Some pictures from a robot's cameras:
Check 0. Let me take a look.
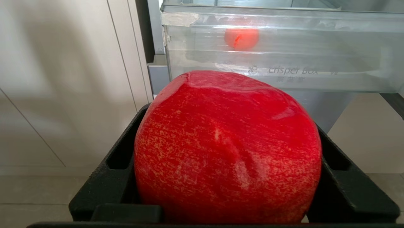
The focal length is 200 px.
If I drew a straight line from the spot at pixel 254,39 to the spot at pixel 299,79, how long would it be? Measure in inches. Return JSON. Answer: {"value_in": 4.9}
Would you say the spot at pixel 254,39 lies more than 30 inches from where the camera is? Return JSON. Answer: {"value": false}
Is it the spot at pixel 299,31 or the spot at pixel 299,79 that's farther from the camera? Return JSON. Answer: {"value": "spot at pixel 299,79"}
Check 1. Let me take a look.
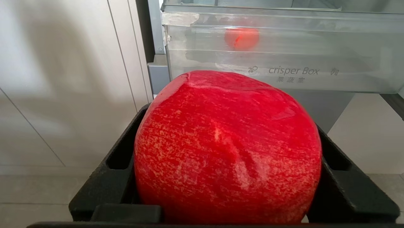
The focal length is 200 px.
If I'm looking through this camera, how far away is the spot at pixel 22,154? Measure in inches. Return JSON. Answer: {"value_in": 39.1}
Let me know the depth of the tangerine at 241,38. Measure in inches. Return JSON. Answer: {"value_in": 12.9}
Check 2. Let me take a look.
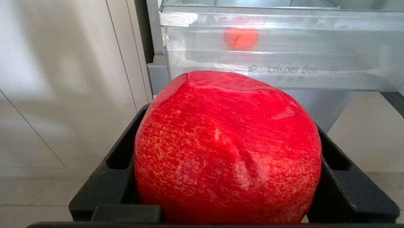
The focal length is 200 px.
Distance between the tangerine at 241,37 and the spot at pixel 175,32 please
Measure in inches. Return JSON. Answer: {"value_in": 4.1}
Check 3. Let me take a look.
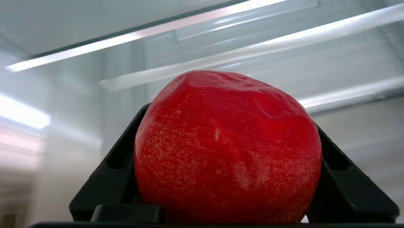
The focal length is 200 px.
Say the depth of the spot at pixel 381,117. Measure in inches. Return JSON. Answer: {"value_in": 12.0}
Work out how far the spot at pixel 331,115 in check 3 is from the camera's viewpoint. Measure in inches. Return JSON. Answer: {"value_in": 12.6}
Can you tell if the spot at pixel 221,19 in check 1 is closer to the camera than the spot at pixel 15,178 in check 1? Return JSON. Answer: {"value": true}
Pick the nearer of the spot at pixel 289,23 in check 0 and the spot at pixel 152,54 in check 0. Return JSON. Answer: {"value": "spot at pixel 289,23 in check 0"}
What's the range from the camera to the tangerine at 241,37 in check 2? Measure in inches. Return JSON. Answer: {"value_in": 12.8}
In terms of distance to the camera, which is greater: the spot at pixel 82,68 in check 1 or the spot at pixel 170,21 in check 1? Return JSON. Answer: {"value": "spot at pixel 82,68 in check 1"}
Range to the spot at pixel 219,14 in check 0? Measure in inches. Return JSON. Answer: {"value_in": 12.0}
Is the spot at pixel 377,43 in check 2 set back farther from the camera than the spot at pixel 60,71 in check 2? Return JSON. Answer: {"value": false}
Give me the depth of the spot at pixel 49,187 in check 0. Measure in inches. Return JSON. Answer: {"value_in": 43.0}
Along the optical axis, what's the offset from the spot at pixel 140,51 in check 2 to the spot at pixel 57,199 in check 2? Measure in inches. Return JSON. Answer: {"value_in": 17.5}
